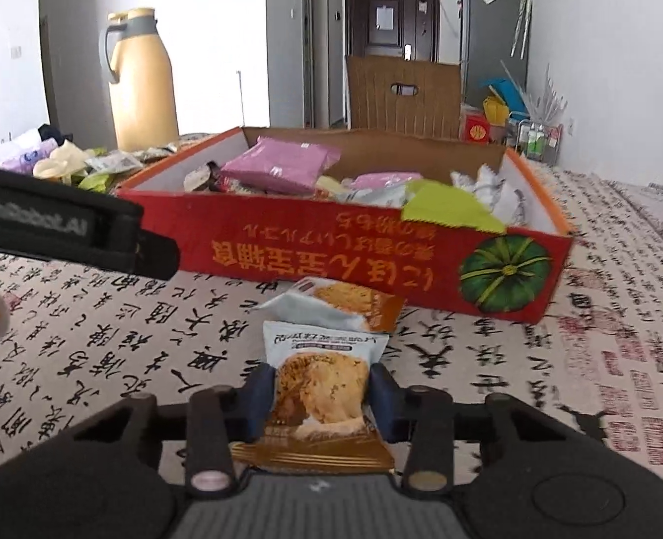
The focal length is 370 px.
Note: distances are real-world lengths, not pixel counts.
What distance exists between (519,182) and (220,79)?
293.0 centimetres

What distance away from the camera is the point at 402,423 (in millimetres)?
90

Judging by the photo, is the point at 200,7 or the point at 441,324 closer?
the point at 441,324

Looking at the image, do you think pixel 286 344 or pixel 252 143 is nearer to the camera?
pixel 286 344

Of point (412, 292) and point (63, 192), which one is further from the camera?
point (412, 292)

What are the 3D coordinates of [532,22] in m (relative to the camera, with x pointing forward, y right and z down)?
(2.058, 1.556, -1.923)

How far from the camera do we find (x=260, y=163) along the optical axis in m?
0.257

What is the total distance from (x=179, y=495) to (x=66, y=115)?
15.214 feet

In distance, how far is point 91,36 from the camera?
256.6 cm

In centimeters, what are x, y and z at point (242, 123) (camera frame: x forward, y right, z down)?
(278.6, -71.3, -118.9)

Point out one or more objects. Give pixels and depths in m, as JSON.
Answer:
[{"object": "box", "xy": [320, 250], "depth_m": 0.234}]

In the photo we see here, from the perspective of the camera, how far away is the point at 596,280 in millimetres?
272

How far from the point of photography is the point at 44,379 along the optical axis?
0.175 meters

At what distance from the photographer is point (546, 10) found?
1701mm

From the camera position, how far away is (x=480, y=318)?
0.760 feet

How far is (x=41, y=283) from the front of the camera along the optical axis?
264 mm

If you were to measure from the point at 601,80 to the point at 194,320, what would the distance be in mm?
1737

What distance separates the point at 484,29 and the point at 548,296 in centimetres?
302.4
